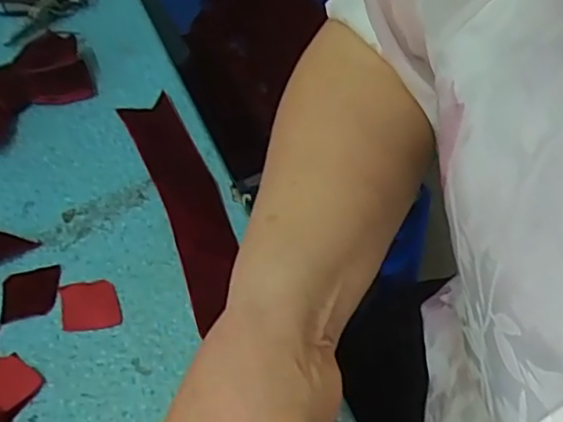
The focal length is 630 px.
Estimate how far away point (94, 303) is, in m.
0.377
